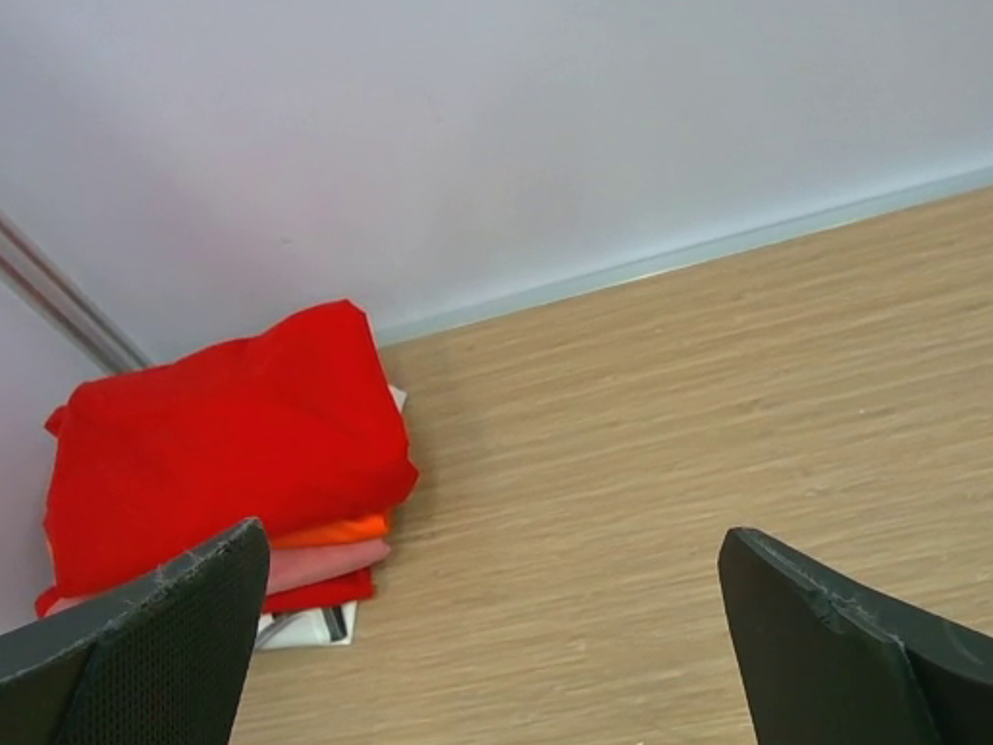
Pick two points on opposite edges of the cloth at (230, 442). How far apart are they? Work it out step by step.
Real size: about 23.8 cm
Edge pixels: (49, 494), (392, 397)
Size in pixels = sqrt((392 - 49)^2 + (494 - 397)^2) = 356 px
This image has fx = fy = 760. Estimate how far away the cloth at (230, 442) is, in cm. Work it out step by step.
Depth = focal length * real size / size in pixels = 760 * 23.8 / 356 = 50.8 cm
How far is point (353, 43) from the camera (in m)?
0.524
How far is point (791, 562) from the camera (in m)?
0.120
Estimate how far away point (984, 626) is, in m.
0.431
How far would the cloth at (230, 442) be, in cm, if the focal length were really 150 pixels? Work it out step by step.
Depth = focal length * real size / size in pixels = 150 * 23.8 / 356 = 10.0 cm
